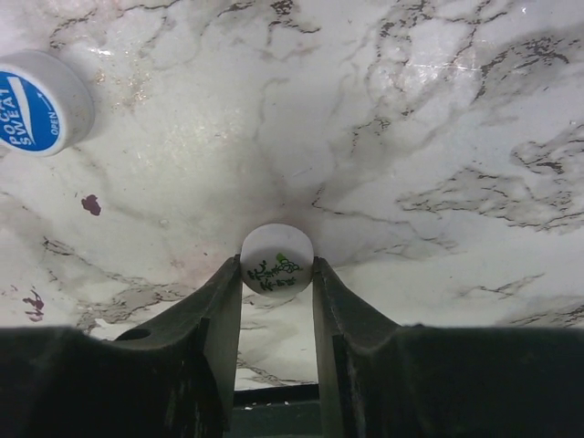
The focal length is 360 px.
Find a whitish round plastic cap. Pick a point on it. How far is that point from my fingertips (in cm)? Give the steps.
Where the fingertips would meet: pixel (280, 268), depth ≈ 14.9 cm
Whitish round plastic cap: pixel (47, 114), depth ≈ 10.7 cm
Forward = object depth - fingertip depth = 10.7 - 14.9 = -4.2 cm
Right of the fingertips ≈ -6.9 cm
Down from the fingertips ≈ -5.2 cm
Straight-line distance = sqrt(forward^2 + right^2 + down^2) = sqrt((-4.2)^2 + (-6.9)^2 + (-5.2)^2) = 9.6 cm
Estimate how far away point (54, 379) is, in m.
0.034
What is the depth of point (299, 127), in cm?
12.1
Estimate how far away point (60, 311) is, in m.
0.184
